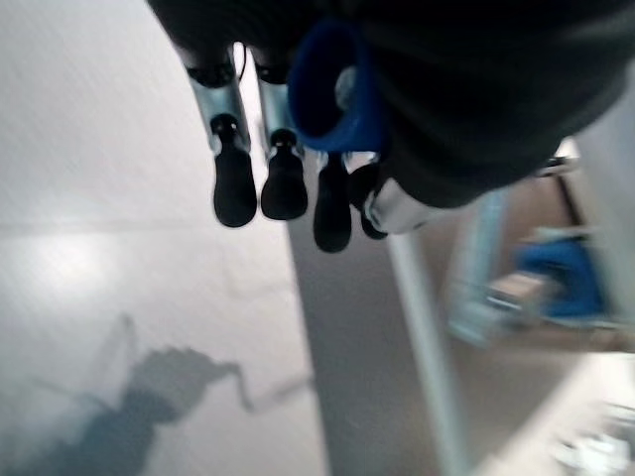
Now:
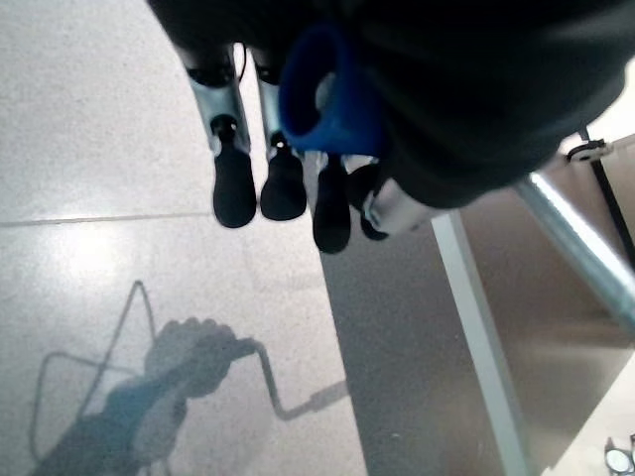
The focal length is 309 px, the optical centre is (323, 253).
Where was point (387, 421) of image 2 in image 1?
[349, 415]
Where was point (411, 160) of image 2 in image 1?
on the gripper
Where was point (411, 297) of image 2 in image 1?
[373, 303]
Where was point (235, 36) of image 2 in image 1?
on the gripper
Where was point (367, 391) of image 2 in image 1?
[331, 387]
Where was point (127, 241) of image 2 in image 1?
[112, 248]
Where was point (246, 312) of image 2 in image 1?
[221, 314]
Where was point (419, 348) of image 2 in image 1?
[380, 349]
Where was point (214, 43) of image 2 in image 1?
on the gripper
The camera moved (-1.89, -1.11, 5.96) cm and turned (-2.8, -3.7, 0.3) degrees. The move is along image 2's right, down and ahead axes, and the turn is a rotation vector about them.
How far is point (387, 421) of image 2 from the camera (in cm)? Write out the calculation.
Match in image 1: (349, 415)
Lens distortion: small
With the camera's turn undone = (349, 415) rotated by (2.8, 3.7, -0.3) degrees = (369, 397)
Shift in y = 397 − 421 = -24 px
Pixels from centre = 397 − 253 = 144 px
Depth = (focal length × move down − pixels from centre × move ahead) / shift = (309 × (-1.11) − 144 × 5.96) / (-24) = (-342.99 − 858.24) / (-24) = -1201.23 / (-24) = 50.1 cm
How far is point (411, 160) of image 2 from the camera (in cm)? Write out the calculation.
Match in image 1: it moves with the camera, so can't triangulate
Depth ≈ 7.2 cm
